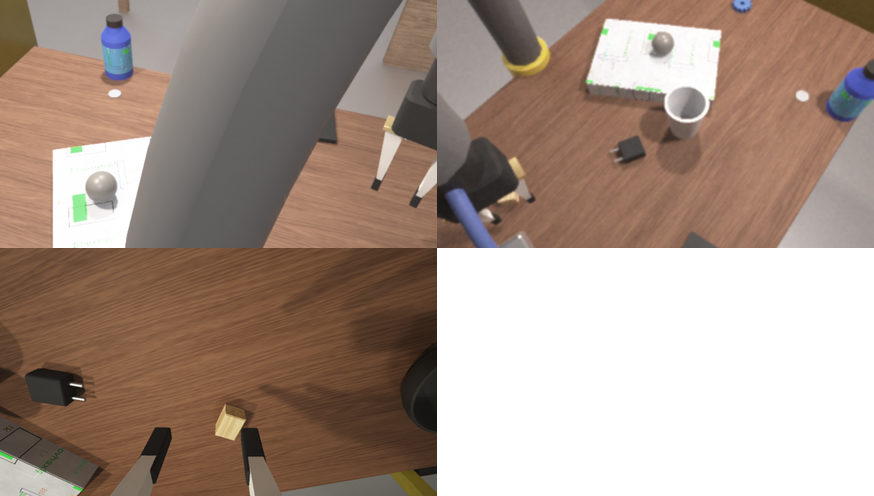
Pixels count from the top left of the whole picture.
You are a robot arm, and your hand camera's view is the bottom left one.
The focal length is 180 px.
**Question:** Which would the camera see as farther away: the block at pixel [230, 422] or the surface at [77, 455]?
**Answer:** the surface at [77, 455]

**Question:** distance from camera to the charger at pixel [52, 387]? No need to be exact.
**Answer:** approximately 20 centimeters

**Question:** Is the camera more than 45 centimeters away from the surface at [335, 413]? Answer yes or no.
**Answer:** no

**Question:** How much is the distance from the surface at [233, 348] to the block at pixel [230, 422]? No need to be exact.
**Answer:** approximately 9 centimeters

